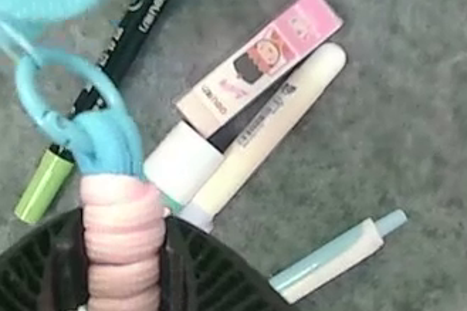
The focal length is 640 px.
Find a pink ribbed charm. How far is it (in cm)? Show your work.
Pixel: (122, 205)
Endpoints: (88, 275), (158, 275)
Size in the image = 158 - 88 = 70 px
Real size ≈ 1.4 cm
Distance = focal length · real size / size in the image = 640 · 1.4 / 70 = 12.8 cm
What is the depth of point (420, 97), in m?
0.232
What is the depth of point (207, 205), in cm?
22.0
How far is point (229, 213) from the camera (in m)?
0.231
